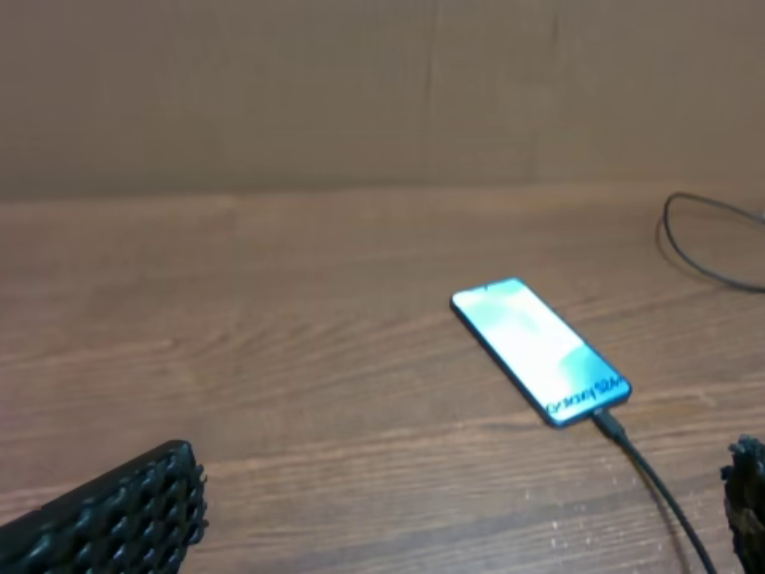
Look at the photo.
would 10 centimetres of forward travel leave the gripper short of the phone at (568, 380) Yes.
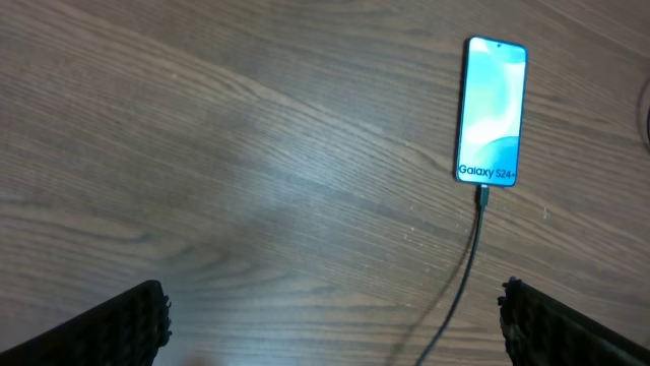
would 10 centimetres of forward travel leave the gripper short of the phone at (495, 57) Yes.
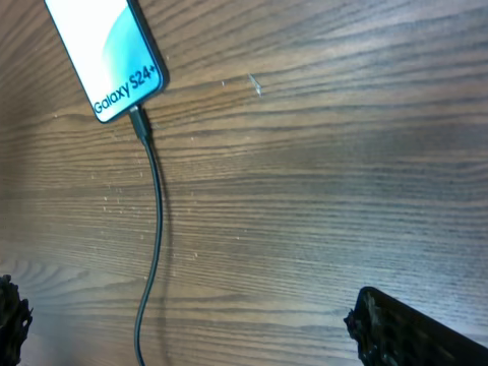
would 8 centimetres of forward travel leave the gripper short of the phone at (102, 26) Yes.
